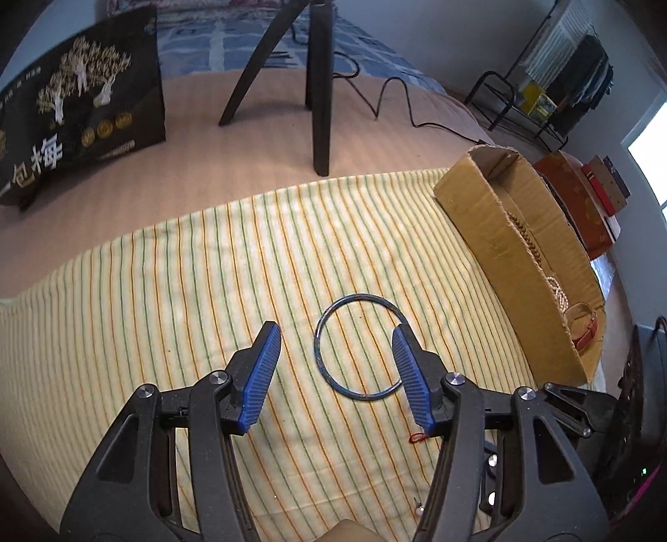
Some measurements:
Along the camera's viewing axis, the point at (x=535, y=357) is 18 cm out.
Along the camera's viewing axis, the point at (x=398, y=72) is 48 cm out.
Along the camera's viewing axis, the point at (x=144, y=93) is 14 cm out.
